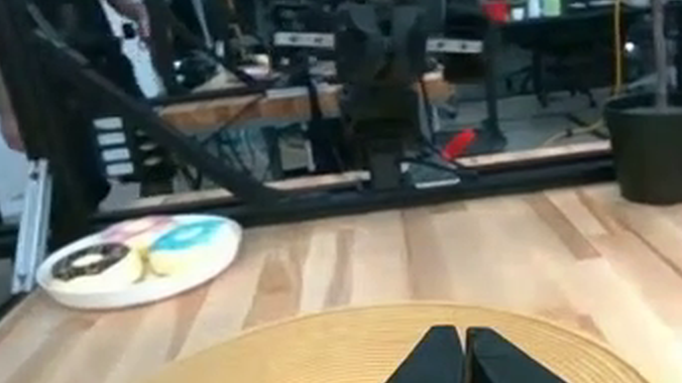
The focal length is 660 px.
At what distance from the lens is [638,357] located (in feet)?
1.293

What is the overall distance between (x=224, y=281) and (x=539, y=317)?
30.1 centimetres

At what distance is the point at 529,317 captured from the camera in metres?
0.460

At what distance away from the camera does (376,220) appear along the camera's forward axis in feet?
2.397

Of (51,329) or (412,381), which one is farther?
(51,329)

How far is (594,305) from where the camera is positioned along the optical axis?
0.470m

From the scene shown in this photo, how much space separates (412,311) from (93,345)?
25.5 cm

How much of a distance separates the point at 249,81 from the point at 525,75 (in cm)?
345.5

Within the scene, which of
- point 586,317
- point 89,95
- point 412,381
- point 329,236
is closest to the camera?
point 412,381

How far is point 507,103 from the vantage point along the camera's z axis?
504.4cm

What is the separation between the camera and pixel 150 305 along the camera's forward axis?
593mm

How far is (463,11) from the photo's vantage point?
0.594 meters

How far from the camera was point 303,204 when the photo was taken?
764 millimetres

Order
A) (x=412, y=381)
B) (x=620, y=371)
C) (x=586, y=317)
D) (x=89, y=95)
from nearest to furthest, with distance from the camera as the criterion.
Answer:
(x=412, y=381), (x=620, y=371), (x=586, y=317), (x=89, y=95)

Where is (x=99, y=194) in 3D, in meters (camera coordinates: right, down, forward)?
(-0.292, 0.006, 0.839)

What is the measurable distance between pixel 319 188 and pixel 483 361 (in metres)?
0.732

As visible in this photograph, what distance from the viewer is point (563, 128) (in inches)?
185.89

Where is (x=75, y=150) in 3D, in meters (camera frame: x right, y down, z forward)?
(-0.295, -0.044, 0.778)

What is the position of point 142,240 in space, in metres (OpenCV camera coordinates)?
(-0.194, 0.050, 0.669)

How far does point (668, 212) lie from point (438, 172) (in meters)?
0.263

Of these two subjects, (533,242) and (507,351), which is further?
(533,242)

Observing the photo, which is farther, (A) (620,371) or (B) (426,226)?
(B) (426,226)

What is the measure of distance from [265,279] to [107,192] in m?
0.362
